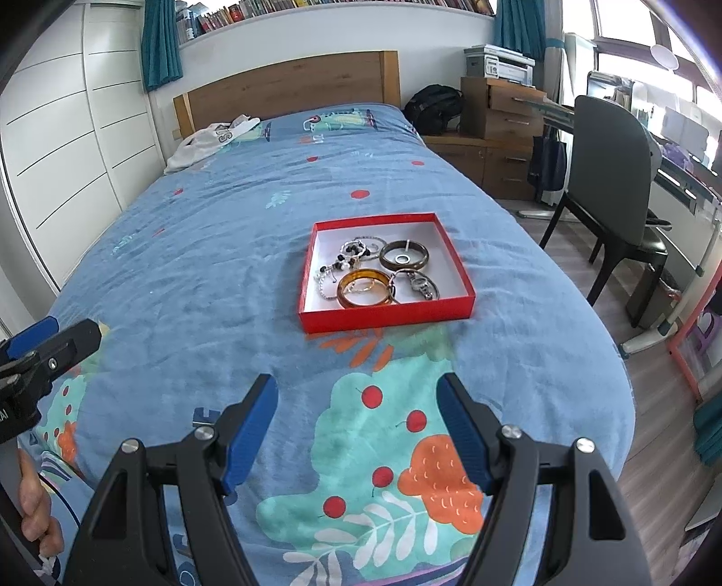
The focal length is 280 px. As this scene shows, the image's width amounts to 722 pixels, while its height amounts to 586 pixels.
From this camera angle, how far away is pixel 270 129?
4.053 ft

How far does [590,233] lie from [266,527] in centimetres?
209.5

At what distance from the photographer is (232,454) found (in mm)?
66

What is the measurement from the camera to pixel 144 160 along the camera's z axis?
1334 millimetres

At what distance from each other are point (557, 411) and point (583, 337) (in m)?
0.12

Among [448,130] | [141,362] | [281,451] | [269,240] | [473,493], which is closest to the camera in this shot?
[473,493]

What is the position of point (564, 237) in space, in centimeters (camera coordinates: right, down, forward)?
(124.0, -39.3, 128.5)

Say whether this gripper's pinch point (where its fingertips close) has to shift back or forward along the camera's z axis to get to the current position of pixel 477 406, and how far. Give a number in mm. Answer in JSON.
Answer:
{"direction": "back", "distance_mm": 45}

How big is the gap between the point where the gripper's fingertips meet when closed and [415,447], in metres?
0.14

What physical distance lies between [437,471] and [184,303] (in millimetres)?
419

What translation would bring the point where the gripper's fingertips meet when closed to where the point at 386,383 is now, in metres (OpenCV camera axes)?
(0.028, 0.044, 0.139)

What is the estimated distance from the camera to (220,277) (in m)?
0.41

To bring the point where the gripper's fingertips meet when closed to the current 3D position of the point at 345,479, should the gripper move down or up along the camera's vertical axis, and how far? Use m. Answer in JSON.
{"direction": "down", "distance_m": 0.118}

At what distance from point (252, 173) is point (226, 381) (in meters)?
0.78

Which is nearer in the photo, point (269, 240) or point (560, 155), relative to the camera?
point (269, 240)

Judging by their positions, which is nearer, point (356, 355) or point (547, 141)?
point (356, 355)

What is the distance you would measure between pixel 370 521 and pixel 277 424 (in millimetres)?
130

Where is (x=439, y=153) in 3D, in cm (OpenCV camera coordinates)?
(49.5, -89.7, 143.4)

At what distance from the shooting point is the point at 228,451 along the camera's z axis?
0.07m

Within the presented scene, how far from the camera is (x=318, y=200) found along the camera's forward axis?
0.59 meters

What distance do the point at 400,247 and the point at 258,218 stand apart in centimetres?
32.3

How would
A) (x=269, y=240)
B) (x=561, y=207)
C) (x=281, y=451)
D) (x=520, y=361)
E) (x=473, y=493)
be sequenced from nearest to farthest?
(x=473, y=493)
(x=281, y=451)
(x=520, y=361)
(x=269, y=240)
(x=561, y=207)

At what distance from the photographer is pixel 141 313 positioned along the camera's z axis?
0.38 metres

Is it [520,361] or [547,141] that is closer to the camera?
[520,361]

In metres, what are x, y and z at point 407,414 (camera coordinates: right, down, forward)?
(0.047, 0.105, 0.244)

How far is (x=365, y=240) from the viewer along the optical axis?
0.46 m

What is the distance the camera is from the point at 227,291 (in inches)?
15.18
